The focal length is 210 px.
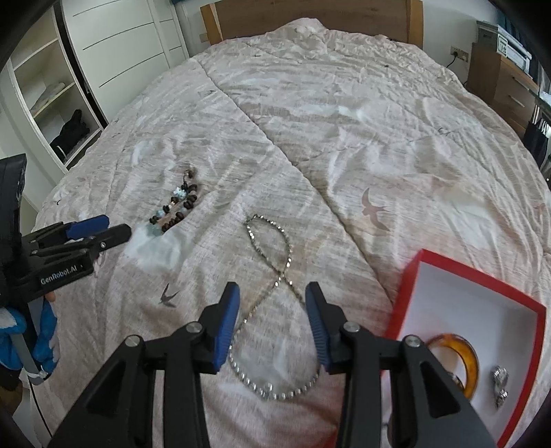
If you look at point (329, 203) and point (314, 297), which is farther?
point (329, 203)

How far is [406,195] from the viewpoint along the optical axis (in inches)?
7.38

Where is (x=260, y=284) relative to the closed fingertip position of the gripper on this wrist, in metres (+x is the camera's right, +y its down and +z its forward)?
(-0.011, 0.005, 0.035)

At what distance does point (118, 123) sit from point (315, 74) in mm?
717

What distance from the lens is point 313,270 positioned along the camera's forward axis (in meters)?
0.164

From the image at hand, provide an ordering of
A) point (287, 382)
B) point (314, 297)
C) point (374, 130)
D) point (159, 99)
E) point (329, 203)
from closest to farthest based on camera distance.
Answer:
point (314, 297)
point (287, 382)
point (329, 203)
point (374, 130)
point (159, 99)

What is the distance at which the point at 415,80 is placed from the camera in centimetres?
43.1

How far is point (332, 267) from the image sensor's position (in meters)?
0.162

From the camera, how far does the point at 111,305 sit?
0.163 m

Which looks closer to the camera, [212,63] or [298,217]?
[298,217]

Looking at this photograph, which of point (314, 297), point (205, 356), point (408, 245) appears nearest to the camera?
point (205, 356)

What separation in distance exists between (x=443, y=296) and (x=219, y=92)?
57.4 cm

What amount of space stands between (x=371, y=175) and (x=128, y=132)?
638 millimetres

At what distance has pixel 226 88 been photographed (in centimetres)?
44.6

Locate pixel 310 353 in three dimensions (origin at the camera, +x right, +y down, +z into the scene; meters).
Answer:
(0.027, 0.087, 0.131)

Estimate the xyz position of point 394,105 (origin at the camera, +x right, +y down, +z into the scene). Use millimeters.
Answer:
(245, -254, 317)

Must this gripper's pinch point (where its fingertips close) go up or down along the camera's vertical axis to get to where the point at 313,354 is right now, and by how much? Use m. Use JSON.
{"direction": "down", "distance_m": 0.050}

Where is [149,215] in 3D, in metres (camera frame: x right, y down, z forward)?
(-0.153, -0.020, 0.232)

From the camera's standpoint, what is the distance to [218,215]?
8.16 inches

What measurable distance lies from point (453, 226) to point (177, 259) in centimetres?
28.8

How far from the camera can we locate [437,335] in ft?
0.385

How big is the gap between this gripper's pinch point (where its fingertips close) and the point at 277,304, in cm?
3.1

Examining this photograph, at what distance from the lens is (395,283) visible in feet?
0.481

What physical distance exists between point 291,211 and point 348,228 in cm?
5.4

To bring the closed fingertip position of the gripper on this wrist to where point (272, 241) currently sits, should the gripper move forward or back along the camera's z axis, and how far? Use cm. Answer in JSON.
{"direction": "forward", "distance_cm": 5.4}

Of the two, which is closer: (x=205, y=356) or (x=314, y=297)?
(x=205, y=356)

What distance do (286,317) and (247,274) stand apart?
0.048m
